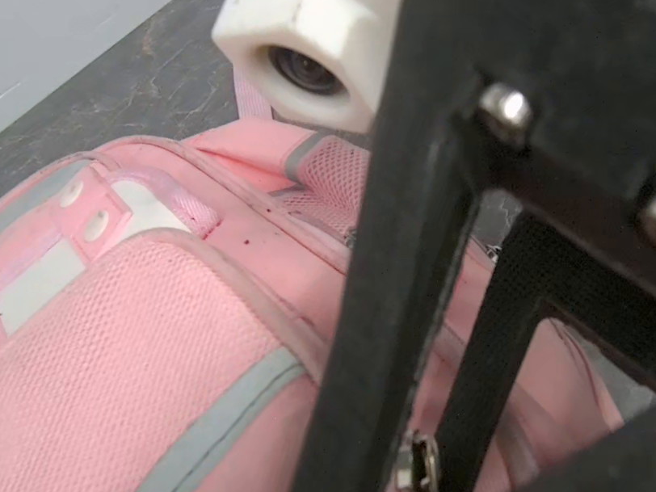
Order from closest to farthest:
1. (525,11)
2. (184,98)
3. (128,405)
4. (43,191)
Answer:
(525,11) → (128,405) → (43,191) → (184,98)

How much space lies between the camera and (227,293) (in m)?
0.17

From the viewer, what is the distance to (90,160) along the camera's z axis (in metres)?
0.29

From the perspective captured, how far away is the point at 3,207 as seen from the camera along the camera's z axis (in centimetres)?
28.2

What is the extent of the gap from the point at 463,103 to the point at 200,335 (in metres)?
0.12

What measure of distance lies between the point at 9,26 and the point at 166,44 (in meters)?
0.13

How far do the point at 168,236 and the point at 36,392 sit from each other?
5.5cm

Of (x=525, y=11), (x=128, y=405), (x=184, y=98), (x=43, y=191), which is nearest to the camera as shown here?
(x=525, y=11)

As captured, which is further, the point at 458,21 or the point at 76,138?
the point at 76,138

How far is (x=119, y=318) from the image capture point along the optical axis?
0.581 ft

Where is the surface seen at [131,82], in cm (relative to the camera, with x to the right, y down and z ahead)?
(-16.2, -13.2, 52.8)

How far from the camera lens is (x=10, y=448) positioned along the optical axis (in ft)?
0.54

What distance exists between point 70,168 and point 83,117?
0.25 meters

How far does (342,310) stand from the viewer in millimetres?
67

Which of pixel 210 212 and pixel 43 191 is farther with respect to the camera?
pixel 43 191

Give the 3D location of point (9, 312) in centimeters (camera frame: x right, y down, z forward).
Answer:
(-11.5, 2.4, 23.3)

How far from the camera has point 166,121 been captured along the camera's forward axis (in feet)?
1.54

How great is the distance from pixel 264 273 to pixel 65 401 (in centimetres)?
6.2

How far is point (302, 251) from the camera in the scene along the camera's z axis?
7.48 inches

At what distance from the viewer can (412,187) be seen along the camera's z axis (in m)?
0.06

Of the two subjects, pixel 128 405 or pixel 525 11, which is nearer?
pixel 525 11

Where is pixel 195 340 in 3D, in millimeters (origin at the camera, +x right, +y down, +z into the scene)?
(-35, 25, 163)
